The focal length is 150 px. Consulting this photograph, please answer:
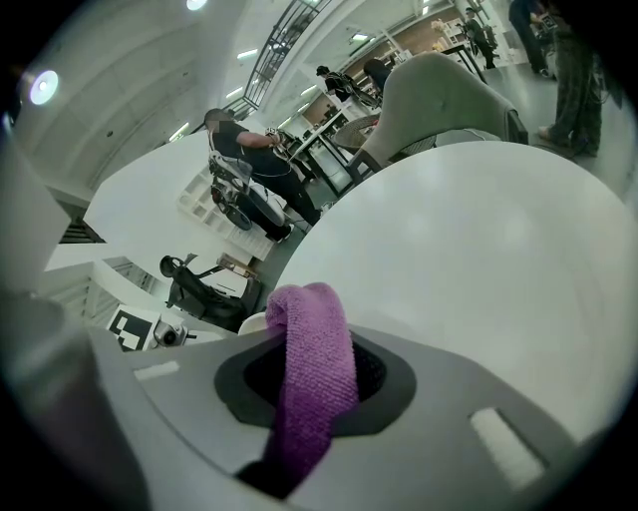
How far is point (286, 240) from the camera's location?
99.43 inches

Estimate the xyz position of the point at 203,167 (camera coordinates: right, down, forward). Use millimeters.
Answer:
(-2230, -1650, 2248)

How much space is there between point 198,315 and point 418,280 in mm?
2074

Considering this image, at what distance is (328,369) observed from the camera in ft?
0.207

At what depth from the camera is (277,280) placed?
2005mm

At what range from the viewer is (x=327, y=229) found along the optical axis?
262 mm

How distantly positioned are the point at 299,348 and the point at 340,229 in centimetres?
19.7

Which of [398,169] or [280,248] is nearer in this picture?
[398,169]

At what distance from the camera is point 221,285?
1671mm

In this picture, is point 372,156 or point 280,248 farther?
point 280,248

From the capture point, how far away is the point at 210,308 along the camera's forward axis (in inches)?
42.86

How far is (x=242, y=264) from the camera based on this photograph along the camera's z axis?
8.810ft

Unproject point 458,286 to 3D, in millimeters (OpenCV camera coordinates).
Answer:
(114, 28, 99)

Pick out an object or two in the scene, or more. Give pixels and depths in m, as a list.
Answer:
- cloth (312, 368): 0.064 m

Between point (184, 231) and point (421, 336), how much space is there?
3.405 m

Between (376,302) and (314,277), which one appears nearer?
(376,302)

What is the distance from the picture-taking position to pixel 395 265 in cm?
15.1

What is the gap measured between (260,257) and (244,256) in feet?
1.284
